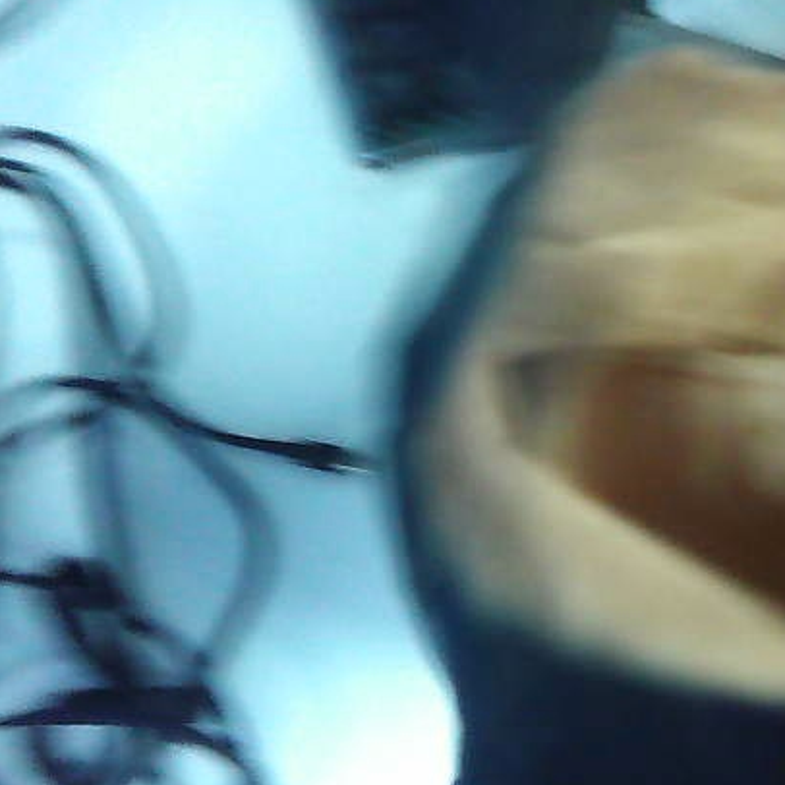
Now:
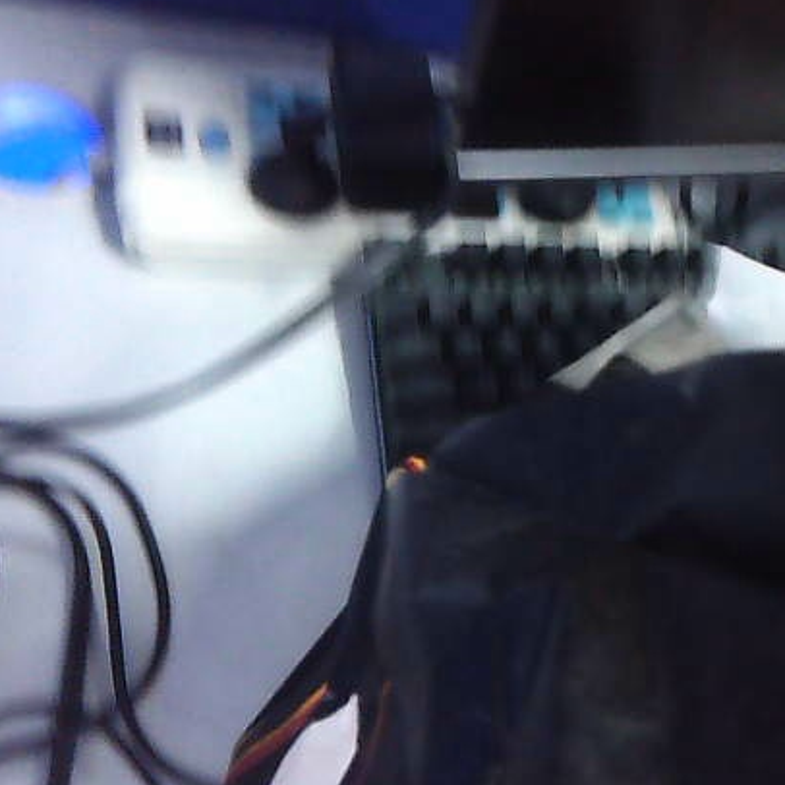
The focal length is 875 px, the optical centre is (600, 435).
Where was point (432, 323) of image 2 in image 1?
out of view
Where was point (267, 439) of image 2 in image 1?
[232, 91]
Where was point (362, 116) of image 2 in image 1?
out of view
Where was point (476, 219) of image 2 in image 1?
out of view
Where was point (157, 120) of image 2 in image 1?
out of view
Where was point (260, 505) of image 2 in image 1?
[238, 163]
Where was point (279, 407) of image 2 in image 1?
[236, 51]
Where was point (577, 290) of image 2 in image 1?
out of view
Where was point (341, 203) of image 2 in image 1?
out of view
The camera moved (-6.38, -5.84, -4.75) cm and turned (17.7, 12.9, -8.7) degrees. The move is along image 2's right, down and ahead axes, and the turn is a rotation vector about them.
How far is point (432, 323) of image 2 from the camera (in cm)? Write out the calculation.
In image 1: out of view, so can't triangulate
Estimated depth ≈ 40.3 cm
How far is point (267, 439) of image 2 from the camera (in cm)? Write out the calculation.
In image 1: (232, 91)
Lens distortion: small
Without the rotation = (232, 91) rotated by (-17.7, -12.9, 8.7) degrees = (56, 288)
Shift in x = 56 - 267 = -211 px
Pixels from centre = 56 - 600 = -544 px
Depth = (focal length × move right - pixels from centre × move ahead) / shift = (875 × (-6.38) - (-544) × (-4.75)) / (-211) = (-5582.5 - 2584) / (-211) = -8166.5 / (-211) = 38.7 cm
